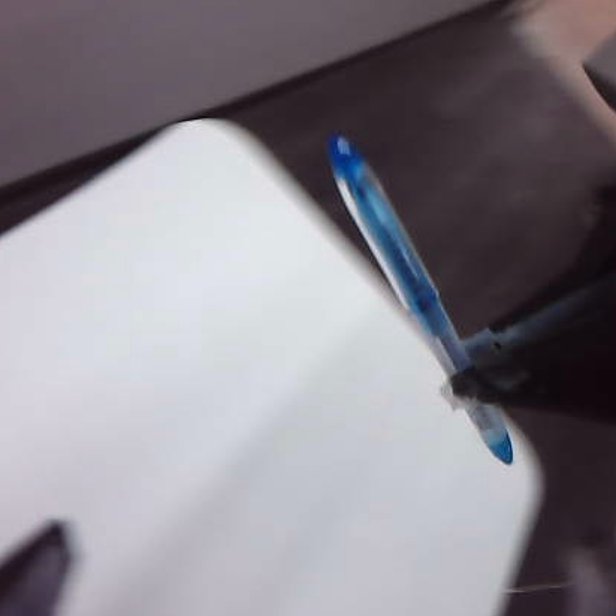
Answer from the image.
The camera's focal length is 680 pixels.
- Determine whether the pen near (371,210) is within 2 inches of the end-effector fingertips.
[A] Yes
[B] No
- B
